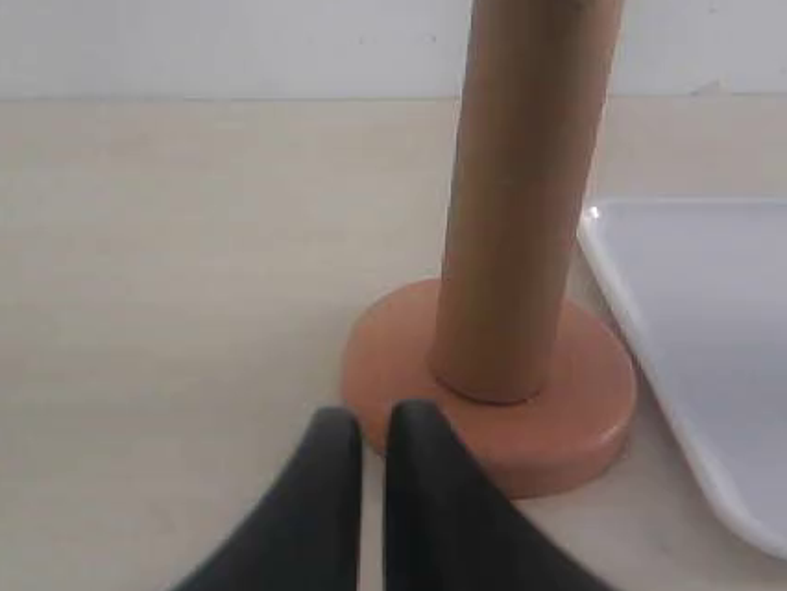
[INFO] lateral correction for the tray seen at (784,348): right: 0.20 m
[INFO] tool tip to the empty cardboard tube seen at (525,144): 0.20 m
[INFO] the holder seen at (562,423) distance from viewpoint: 0.36 m
[INFO] the tray seen at (784,348) approach depth from fingertips: 0.30 m
[INFO] the holder seen at (562,423) lateral side vs the fingertips: right
